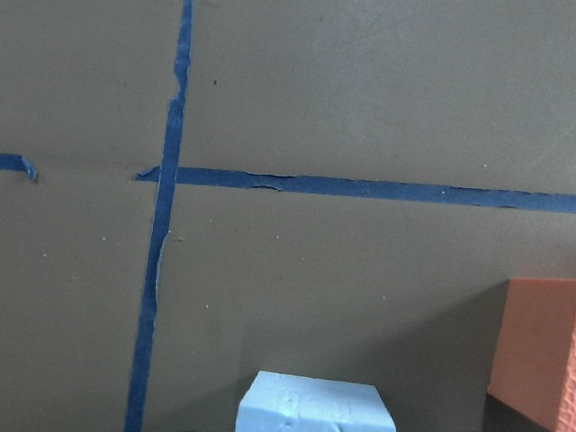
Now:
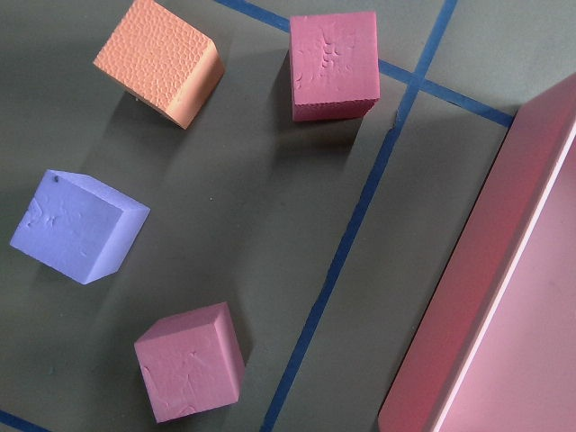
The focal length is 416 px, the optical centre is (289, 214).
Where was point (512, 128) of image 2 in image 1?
out of view
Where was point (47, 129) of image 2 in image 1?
out of view
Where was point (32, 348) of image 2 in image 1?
out of view
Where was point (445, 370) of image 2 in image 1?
out of view
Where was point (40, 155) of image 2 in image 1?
out of view
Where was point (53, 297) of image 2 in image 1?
out of view
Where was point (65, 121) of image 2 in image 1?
out of view
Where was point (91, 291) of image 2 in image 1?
out of view
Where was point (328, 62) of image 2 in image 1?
out of view
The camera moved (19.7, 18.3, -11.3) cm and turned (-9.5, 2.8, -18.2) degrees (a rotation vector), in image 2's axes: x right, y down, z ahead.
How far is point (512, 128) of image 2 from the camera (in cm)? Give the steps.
Match in image 1: out of view, so can't triangulate
Estimated depth ~ 33.7 cm
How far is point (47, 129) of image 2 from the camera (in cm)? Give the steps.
Match in image 1: out of view, so can't triangulate
Estimated depth ~ 34.2 cm
